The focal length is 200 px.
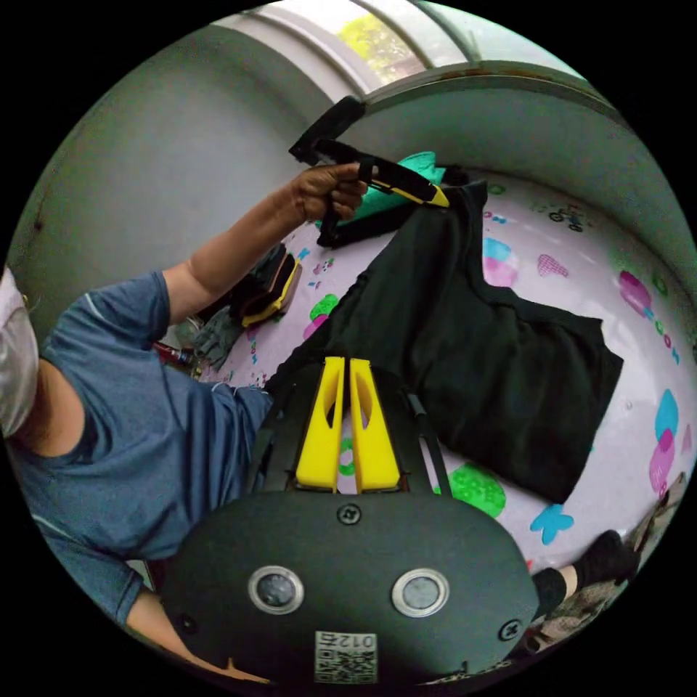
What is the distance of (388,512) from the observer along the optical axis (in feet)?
0.144

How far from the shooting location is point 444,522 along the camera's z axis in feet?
0.131

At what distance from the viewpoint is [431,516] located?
0.137ft

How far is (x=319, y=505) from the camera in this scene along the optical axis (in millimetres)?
46

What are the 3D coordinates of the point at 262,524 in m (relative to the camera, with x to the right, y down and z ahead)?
(-0.022, 0.044, 0.040)

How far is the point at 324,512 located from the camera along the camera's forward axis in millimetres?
44

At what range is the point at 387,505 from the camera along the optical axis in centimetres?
4.5

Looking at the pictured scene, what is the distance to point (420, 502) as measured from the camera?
4.6 cm

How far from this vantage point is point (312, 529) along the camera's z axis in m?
0.040

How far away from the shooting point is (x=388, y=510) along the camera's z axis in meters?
0.044

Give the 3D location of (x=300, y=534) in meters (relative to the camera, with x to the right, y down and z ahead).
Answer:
(-0.011, 0.045, 0.039)
